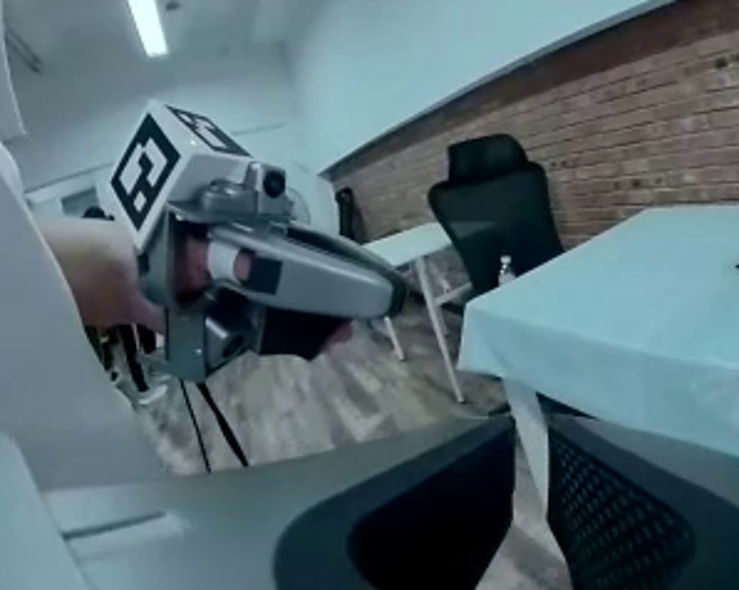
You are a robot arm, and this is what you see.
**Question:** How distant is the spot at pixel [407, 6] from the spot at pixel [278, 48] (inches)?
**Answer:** 123.7 inches

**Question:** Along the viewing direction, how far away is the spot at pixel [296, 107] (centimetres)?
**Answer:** 436.0 centimetres

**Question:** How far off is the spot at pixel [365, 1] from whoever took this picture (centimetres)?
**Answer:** 211.1 centimetres

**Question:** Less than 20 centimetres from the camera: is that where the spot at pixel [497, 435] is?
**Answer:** Yes

